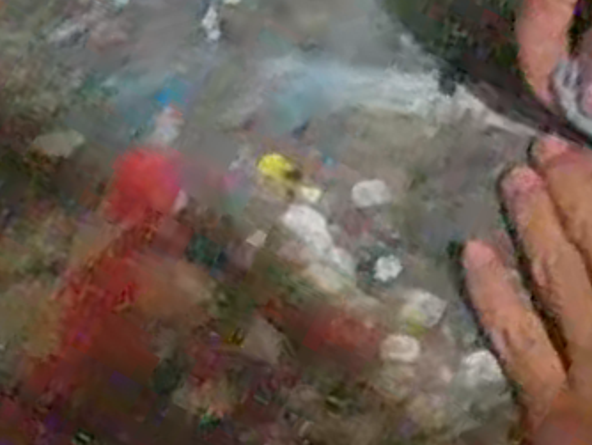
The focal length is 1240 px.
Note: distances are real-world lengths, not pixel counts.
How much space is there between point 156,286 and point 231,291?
2.7cm

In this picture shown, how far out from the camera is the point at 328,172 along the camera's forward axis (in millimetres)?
467

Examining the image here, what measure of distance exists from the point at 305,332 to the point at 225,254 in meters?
0.042

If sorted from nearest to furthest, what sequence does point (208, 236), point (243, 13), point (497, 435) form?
1. point (497, 435)
2. point (208, 236)
3. point (243, 13)

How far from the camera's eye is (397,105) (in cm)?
47.9

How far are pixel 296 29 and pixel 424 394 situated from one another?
164 millimetres

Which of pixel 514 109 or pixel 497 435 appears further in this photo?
pixel 514 109

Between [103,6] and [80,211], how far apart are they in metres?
0.099

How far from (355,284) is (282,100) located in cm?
8.6

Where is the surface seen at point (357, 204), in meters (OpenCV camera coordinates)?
(0.023, -0.007, 0.458)

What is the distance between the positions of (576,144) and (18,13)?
23.3 cm

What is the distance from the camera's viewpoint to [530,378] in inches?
16.00

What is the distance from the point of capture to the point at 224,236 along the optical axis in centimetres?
45.2

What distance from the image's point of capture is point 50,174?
18.49 inches

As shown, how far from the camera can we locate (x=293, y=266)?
0.446m

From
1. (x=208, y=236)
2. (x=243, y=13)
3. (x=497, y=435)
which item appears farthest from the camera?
(x=243, y=13)

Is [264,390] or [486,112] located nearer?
[264,390]

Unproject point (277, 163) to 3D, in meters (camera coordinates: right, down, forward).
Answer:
(-0.007, -0.022, 0.468)

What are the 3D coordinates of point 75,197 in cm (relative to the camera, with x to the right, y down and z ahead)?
(-8.2, -0.9, 46.3)

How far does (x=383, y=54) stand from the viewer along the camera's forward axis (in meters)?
0.490

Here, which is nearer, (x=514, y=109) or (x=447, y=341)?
(x=447, y=341)

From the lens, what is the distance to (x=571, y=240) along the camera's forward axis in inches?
16.84

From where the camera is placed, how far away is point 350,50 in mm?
492
